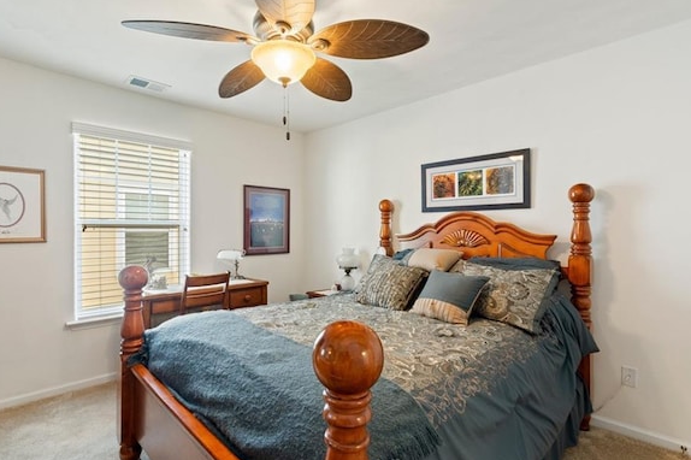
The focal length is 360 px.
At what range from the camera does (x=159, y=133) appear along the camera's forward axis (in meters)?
3.26

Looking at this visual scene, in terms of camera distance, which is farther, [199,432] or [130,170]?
[130,170]

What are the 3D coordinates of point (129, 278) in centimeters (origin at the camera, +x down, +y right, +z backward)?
(25, -111, -182)

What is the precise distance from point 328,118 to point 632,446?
3517mm

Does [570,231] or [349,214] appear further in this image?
[349,214]

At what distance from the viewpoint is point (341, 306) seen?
2528 millimetres

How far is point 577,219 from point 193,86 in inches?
118

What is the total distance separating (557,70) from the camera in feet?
8.47

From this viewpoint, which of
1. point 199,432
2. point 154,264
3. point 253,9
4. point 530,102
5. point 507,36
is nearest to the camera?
point 199,432

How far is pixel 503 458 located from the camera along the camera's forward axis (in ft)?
4.57

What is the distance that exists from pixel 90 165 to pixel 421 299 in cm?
281

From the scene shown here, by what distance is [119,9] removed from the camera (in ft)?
6.25

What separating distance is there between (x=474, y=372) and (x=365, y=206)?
248cm

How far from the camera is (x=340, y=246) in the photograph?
406 centimetres

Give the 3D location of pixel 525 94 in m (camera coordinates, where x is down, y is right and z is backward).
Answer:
(-1.00, 1.32, -2.73)

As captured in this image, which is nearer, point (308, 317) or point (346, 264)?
point (308, 317)

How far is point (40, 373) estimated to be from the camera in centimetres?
262

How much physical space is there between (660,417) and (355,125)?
3306 mm

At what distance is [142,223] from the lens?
3.18 m

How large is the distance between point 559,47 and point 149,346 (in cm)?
305

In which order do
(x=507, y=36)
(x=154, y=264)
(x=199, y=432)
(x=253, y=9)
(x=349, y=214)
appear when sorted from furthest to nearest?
(x=349, y=214)
(x=154, y=264)
(x=507, y=36)
(x=253, y=9)
(x=199, y=432)

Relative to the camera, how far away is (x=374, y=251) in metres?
3.70

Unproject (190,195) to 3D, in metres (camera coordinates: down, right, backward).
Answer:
(-0.33, -1.51, -3.48)
